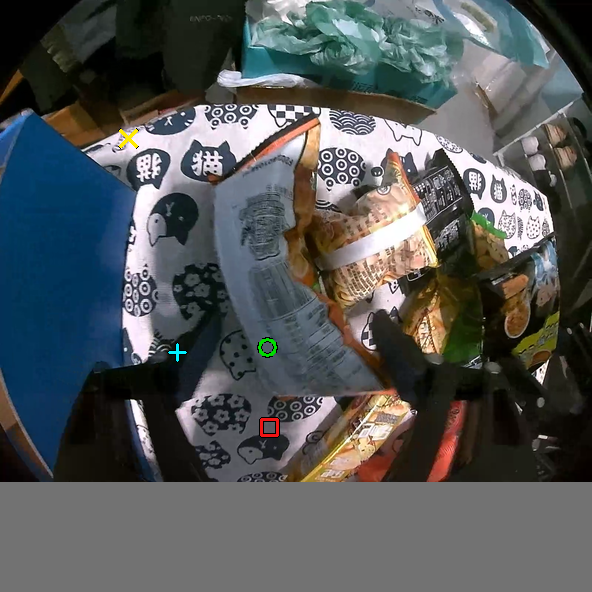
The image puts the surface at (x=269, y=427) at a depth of 130mm.
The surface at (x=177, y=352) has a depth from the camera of 73mm.
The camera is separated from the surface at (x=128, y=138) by 130mm.
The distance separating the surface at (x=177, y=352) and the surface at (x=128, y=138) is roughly 169mm.
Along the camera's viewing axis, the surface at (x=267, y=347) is 87mm out.
